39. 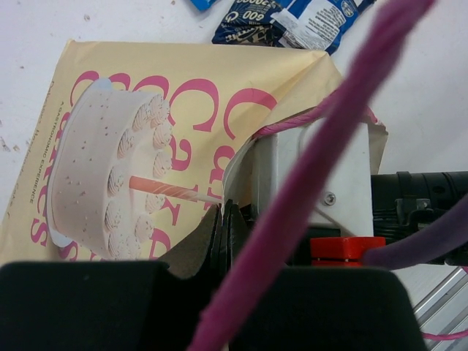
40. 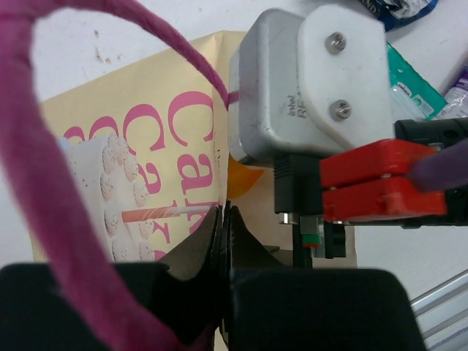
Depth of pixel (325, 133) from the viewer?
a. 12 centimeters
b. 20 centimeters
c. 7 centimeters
c
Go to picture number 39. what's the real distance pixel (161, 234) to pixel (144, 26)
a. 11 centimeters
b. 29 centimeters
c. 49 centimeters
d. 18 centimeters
b
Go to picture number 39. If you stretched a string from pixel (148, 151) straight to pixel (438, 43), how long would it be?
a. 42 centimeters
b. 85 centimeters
a
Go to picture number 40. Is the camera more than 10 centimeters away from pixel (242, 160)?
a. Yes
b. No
b
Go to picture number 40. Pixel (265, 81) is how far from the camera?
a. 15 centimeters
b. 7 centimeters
b
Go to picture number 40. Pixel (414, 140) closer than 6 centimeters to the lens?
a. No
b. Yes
a
